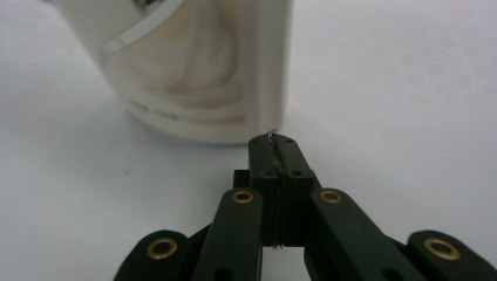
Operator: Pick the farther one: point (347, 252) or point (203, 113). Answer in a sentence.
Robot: Point (203, 113) is farther.
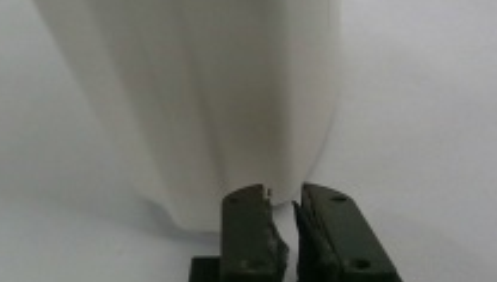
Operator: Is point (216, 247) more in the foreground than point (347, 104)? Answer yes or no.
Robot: yes
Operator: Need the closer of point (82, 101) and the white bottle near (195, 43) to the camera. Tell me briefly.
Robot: Closer: the white bottle near (195, 43)
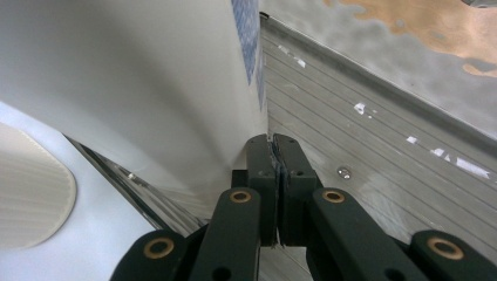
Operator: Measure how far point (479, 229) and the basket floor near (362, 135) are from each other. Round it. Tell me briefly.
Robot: 8 cm
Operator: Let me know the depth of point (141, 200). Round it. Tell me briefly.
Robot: About 16 cm.
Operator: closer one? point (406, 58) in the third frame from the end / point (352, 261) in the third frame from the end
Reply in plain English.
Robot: Point (352, 261) in the third frame from the end, I think.
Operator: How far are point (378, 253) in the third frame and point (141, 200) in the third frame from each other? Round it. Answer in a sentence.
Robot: That's roughly 15 cm.
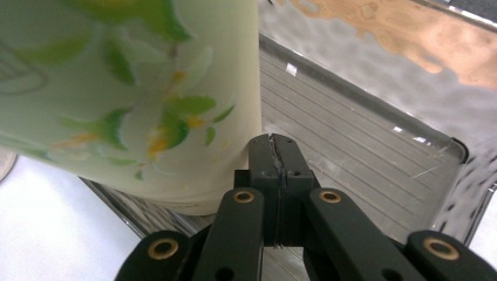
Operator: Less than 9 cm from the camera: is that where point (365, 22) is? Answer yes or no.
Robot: no
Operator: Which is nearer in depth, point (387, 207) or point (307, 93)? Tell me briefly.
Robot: Point (387, 207), it seems.
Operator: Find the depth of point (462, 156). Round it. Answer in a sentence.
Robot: I'd estimate 16 cm.
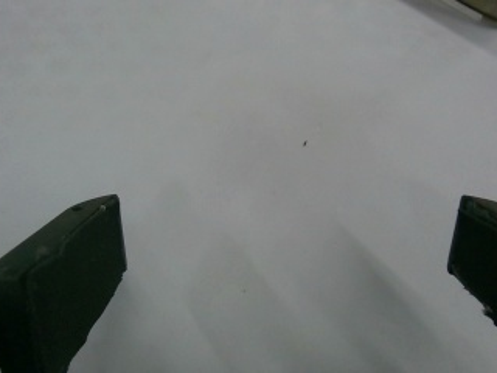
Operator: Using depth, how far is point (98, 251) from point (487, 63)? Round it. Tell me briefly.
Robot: Best guess: 20 cm.
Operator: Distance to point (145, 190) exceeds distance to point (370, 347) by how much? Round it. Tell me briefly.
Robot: 3 cm farther.
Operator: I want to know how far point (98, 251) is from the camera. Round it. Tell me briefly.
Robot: Somewhere near 8 cm.
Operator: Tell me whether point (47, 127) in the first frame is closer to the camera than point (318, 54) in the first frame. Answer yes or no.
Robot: yes
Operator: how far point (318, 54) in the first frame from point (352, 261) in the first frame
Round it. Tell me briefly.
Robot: Just about 15 cm.
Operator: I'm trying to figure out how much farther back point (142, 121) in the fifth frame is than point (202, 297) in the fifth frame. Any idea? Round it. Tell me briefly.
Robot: Close to 4 cm.
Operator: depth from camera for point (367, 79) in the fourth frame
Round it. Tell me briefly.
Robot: Looks like 18 cm.
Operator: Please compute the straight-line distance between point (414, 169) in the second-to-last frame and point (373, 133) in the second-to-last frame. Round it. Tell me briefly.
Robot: ~3 cm
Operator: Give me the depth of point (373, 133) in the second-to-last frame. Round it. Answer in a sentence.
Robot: That's 17 cm.
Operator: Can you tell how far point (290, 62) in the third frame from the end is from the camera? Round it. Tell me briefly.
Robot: 19 cm, roughly.
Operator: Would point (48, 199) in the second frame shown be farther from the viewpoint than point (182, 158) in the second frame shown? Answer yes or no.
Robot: yes
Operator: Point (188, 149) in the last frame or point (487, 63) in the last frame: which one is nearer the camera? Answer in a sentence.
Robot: Point (188, 149) in the last frame is the nearer one.
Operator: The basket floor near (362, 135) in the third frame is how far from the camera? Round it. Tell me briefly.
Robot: 16 cm from the camera.
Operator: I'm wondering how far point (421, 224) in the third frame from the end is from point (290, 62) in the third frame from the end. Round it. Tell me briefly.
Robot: ~13 cm
